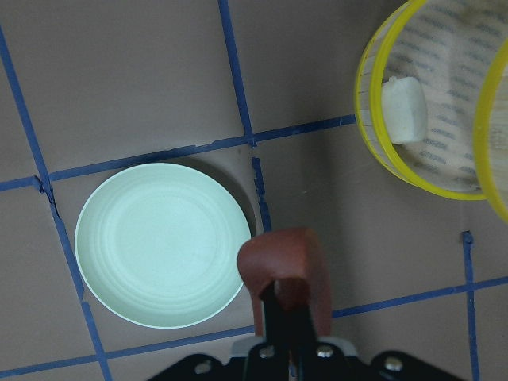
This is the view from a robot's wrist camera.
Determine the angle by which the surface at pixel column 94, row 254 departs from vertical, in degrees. 59
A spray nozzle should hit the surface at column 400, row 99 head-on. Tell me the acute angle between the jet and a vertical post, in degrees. 34
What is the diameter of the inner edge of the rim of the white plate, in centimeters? 18.7
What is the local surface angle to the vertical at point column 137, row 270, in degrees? 87
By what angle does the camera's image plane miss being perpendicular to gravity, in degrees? 12
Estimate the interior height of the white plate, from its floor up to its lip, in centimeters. 2.0
